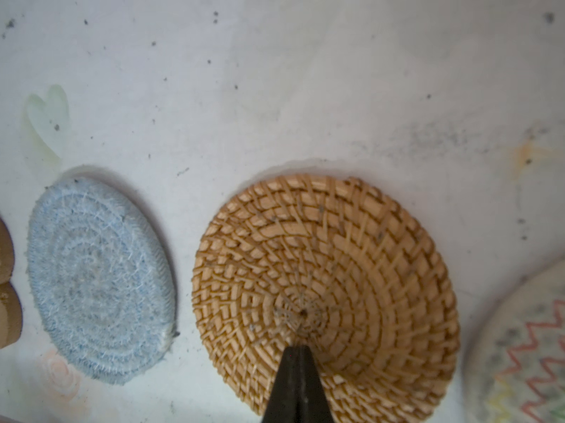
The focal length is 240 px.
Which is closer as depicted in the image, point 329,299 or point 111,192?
point 329,299

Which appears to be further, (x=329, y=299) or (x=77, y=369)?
(x=77, y=369)

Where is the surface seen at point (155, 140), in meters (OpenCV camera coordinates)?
(-0.056, -0.029, 0.112)

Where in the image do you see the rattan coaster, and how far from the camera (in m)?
[325,289], 0.087 m

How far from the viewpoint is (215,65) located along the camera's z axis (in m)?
0.097

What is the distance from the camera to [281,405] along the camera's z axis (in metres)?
0.063

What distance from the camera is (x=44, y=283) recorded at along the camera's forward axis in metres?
0.149

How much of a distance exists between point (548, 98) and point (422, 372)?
86 millimetres

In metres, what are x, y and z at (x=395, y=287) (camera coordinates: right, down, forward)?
(0.038, 0.024, 0.076)

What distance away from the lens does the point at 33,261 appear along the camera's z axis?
149mm

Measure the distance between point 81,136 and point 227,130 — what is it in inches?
3.37

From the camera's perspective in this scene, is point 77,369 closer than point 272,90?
No

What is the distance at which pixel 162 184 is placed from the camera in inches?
4.49

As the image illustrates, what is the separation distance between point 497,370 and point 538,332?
1.7cm

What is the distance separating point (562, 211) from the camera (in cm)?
6.3

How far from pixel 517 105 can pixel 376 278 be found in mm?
62

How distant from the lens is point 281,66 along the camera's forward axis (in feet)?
0.289

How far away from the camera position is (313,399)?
6.3 cm
